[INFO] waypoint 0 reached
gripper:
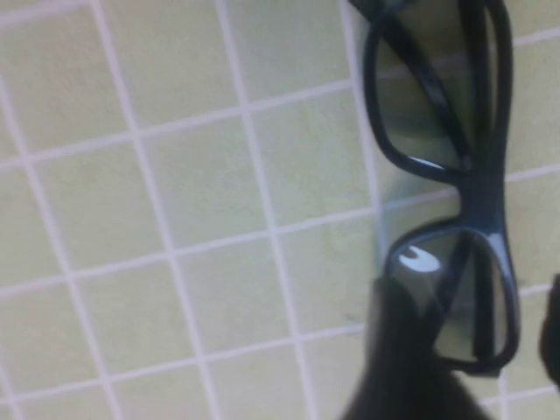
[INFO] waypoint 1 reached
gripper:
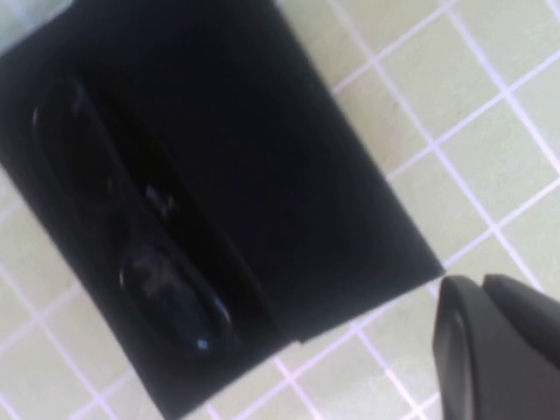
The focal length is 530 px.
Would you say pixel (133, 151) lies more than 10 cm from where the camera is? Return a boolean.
true
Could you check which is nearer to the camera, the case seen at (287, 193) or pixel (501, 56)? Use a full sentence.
Comparing how far the case seen at (287, 193) and pixel (501, 56) are from the camera, the nearer is the case seen at (287, 193).
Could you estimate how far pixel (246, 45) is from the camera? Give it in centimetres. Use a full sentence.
From the lens, pixel (246, 45) is about 19.3 cm away.
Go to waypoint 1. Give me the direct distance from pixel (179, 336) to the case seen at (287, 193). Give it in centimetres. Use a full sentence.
The case seen at (287, 193) lies at a distance from pixel (179, 336) of about 7.7 cm.
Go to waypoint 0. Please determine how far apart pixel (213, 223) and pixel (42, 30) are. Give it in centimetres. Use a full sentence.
The segment joining pixel (213, 223) and pixel (42, 30) has a length of 9.0 cm.
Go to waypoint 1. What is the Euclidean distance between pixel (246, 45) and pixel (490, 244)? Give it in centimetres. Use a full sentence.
The vector from pixel (246, 45) to pixel (490, 244) has a length of 15.0 cm.
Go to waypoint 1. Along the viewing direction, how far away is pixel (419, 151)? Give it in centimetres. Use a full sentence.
The z-distance from the camera to pixel (419, 151) is 25.8 cm.
